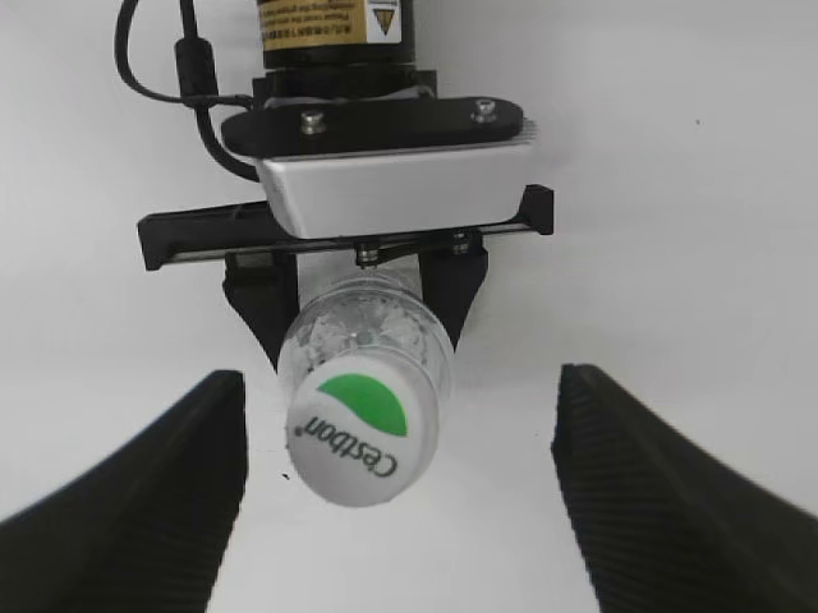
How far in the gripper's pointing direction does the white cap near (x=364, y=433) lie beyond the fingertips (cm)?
1.2cm.
